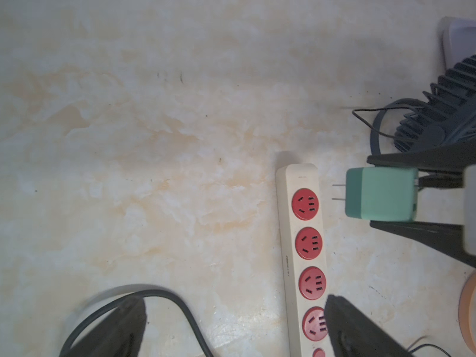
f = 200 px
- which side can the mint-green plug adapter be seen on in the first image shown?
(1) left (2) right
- (2)
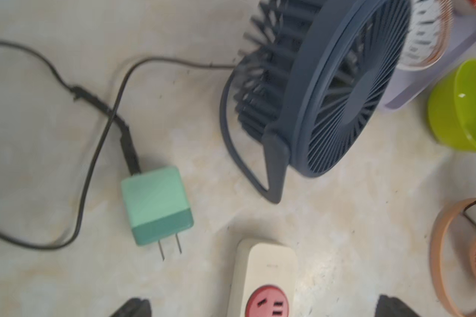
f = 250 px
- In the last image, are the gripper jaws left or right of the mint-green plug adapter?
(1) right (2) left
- (1)
